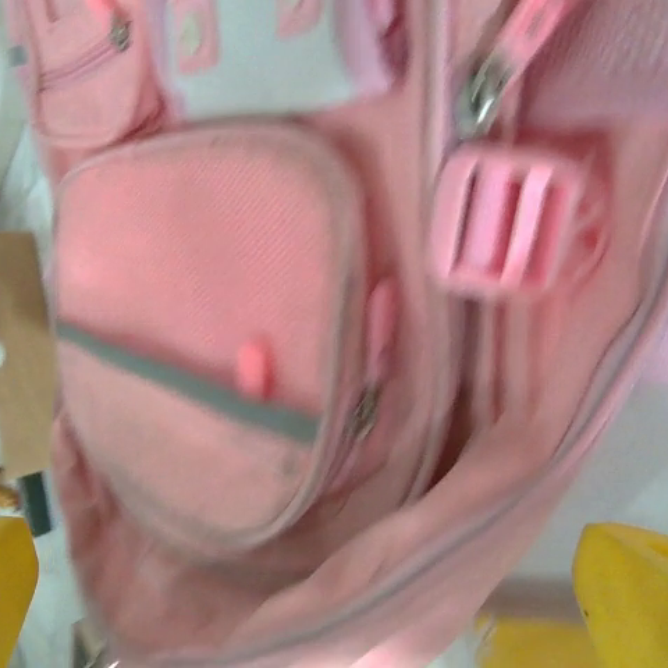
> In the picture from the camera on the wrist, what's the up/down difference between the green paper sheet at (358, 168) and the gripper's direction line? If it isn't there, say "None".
None
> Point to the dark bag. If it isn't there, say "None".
None
